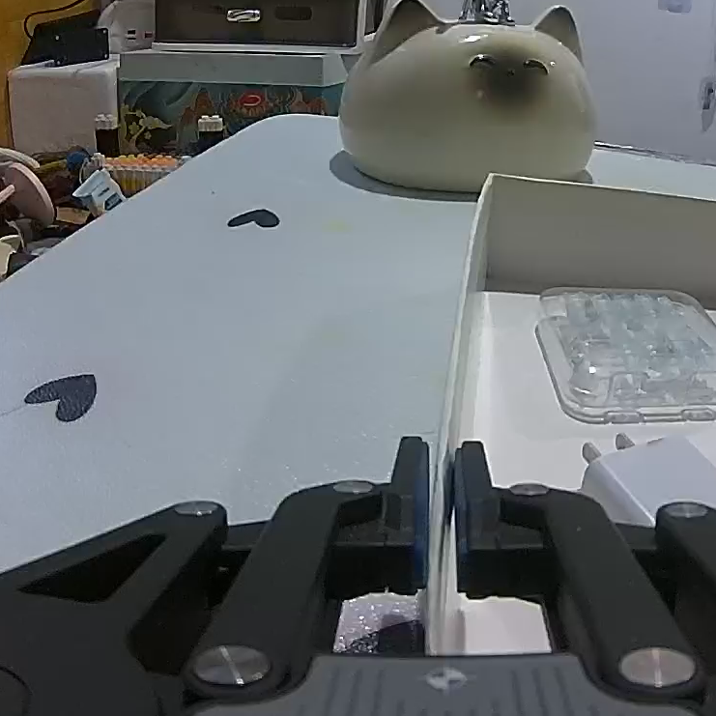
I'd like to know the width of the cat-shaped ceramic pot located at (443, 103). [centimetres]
10.9

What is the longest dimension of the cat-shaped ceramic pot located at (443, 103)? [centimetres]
16.5

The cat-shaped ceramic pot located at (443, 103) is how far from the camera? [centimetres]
43.3

